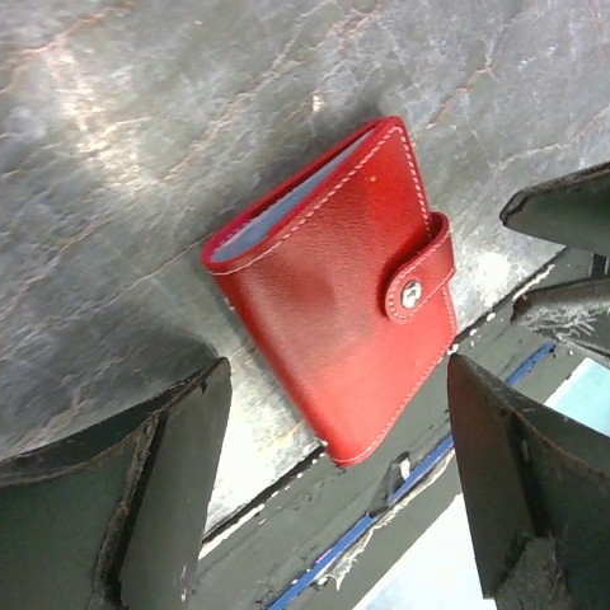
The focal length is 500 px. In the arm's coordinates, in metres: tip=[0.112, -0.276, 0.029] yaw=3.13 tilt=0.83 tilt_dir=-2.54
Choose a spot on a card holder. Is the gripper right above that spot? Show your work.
Card holder: at (336, 267)
Spot straight below the gripper: (319, 362)
Gap right in the picture ~ 0.006 m
Gap up in the picture ~ 0.030 m
Picture right, in the arm's axes = (cos(yaw), sin(yaw)) = (cos(3.13), sin(3.13)) = (-1.000, 0.012)
Picture up, in the arm's axes = (-sin(yaw), cos(yaw)) = (-0.012, -1.000)
Move = gap right * picture right + gap up * picture up = 0.006 * (-1.000, 0.012) + 0.030 * (-0.012, -1.000) = (-0.006, -0.030) m
New position = tip + move = (0.112, -0.276) + (-0.006, -0.030) = (0.106, -0.306) m
Distance to move = sqrt((-0.006)**2 + (-0.030)**2) = 0.031 m
Lined up (within 0.02 m)? 0.031 >= 0.02, so no
